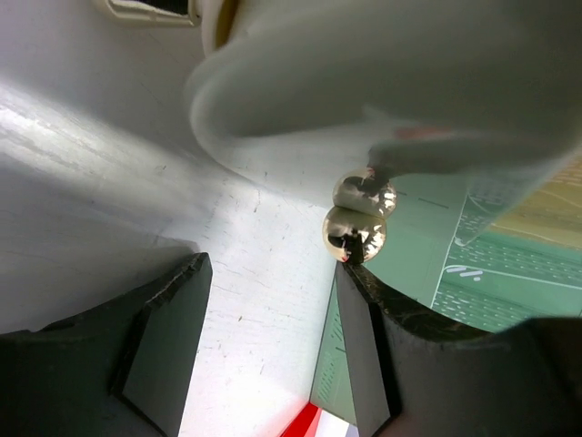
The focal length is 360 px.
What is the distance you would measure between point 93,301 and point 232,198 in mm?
70

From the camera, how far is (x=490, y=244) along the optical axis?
48.8cm

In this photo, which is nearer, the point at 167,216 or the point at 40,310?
the point at 40,310

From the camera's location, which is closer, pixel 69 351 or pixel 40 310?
pixel 69 351

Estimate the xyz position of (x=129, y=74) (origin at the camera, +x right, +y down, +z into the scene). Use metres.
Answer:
(-0.043, -0.041, 0.098)

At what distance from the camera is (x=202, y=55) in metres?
0.120

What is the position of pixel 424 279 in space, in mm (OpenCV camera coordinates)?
(117, 48, 298)

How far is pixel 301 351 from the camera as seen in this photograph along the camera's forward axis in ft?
1.033

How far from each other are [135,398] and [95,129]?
68 mm

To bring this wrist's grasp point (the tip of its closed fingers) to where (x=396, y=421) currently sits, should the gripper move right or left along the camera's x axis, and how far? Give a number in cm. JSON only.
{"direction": "right", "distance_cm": 2.9}

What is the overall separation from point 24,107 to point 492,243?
53.7 centimetres

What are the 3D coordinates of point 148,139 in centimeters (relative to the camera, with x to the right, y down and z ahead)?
(-4.2, -2.5, 11.0)

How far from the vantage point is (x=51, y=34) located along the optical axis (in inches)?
3.10

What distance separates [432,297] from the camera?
29.8 cm

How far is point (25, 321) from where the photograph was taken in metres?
0.091

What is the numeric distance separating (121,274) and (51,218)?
0.031m

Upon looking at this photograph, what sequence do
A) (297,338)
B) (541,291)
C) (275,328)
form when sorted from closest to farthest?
(275,328)
(297,338)
(541,291)

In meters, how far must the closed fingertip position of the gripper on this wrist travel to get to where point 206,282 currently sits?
0.029

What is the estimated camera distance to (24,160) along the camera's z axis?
8.1 centimetres

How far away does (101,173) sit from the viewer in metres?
0.099

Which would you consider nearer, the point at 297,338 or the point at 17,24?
the point at 17,24

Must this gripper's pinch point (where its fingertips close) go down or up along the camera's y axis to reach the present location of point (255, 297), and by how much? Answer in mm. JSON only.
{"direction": "down", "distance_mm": 26}

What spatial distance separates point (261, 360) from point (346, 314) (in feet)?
0.442

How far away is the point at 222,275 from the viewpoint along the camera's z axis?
168 mm

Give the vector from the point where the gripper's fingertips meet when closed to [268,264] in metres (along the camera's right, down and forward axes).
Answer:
(-0.004, 0.008, 0.059)

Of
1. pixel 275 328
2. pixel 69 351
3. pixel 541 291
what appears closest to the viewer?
pixel 69 351

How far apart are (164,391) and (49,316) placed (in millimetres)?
38
